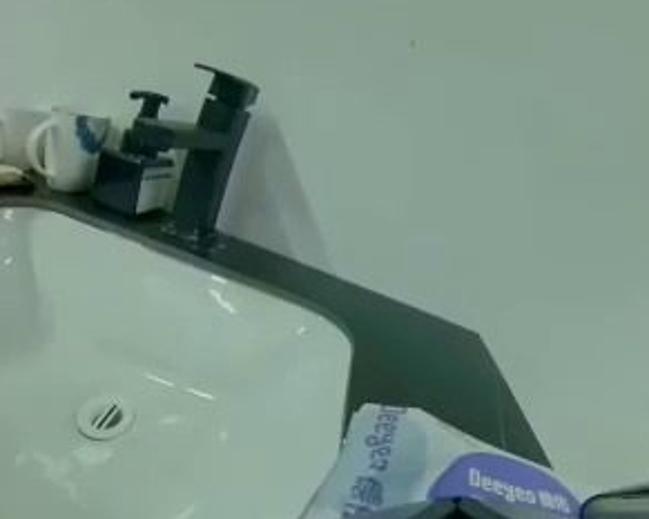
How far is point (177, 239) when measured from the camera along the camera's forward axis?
1.321 feet

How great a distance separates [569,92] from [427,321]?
0.360 metres

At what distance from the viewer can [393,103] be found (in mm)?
396

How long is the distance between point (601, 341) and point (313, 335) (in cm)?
46.1

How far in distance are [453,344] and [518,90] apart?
0.335 m

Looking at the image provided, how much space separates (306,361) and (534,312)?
1.114ft

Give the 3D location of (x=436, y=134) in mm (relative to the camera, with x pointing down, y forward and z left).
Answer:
(-156, 396, -125)

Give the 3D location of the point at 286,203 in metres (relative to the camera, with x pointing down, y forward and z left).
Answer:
(-0.069, 0.447, 0.048)

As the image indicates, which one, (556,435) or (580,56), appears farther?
(556,435)

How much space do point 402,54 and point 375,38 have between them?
3.6 cm

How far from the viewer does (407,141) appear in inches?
15.91

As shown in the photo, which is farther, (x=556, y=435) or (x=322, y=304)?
(x=556, y=435)

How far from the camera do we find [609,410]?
43.2cm

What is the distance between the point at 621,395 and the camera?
0.420 m

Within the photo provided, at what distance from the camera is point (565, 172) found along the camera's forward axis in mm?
372

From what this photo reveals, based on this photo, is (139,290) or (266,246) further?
(266,246)

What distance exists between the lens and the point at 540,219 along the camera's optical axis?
39.2cm

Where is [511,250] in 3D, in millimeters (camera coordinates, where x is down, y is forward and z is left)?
(-21, 409, -246)

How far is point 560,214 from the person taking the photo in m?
0.385

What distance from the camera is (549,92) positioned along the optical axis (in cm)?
35.5

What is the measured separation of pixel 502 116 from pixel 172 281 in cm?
42.2
